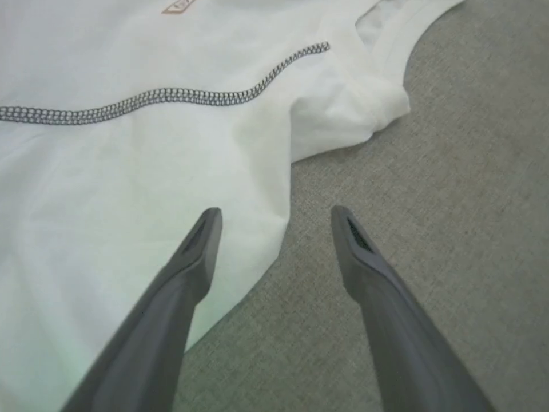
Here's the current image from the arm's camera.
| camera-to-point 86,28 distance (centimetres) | 14.2 |
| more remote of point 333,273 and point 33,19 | point 33,19 |
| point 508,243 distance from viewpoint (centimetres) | 12.7 |
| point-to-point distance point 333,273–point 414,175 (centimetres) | 6.2 |
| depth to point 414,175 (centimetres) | 13.3 |
